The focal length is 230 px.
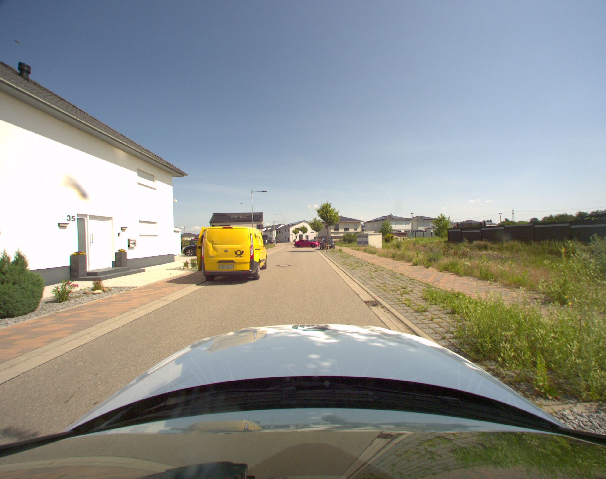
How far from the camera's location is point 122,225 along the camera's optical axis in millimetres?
10643

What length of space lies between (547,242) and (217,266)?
2695 cm

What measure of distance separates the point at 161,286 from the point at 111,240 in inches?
194

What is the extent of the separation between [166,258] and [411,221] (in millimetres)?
69934

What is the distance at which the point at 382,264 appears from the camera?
11603 millimetres

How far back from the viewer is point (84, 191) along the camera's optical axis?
880 centimetres

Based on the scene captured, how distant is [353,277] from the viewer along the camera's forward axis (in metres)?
8.65

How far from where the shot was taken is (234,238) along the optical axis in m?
7.80

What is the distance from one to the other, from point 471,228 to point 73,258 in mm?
35562

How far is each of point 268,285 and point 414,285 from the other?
452cm

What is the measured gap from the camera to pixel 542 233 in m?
21.9

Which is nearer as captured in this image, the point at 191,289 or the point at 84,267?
the point at 191,289

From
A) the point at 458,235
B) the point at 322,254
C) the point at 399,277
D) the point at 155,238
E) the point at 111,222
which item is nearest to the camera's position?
the point at 399,277

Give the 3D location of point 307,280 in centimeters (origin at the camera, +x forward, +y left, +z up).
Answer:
(838, -2, -152)

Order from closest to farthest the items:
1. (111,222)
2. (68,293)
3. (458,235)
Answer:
1. (68,293)
2. (111,222)
3. (458,235)

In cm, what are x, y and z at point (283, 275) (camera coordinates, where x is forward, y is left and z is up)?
(943, 98, -154)

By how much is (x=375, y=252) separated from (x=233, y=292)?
13420 millimetres

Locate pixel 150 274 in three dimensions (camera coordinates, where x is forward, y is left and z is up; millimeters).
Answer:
(9810, 6771, -1553)

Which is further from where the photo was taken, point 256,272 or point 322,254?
point 322,254

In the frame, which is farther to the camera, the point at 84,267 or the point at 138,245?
the point at 138,245

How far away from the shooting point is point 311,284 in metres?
7.48

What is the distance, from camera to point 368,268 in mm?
10426

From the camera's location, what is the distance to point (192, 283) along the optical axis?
25.7ft
